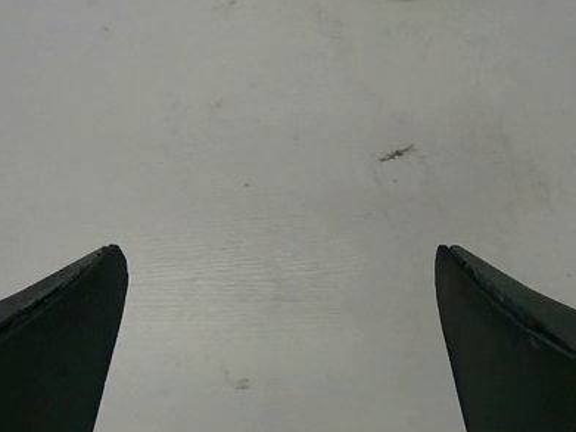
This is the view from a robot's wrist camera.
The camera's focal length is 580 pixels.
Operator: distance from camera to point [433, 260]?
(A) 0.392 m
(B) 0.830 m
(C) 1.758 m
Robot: A
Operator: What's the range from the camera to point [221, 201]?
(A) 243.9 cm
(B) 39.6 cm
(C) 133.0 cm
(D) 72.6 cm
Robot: B
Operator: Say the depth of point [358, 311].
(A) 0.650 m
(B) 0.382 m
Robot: B
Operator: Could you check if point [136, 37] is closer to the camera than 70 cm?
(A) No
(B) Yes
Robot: B
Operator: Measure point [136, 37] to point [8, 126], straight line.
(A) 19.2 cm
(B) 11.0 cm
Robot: B
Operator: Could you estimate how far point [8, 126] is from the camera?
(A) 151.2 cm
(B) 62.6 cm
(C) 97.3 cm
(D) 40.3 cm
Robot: D
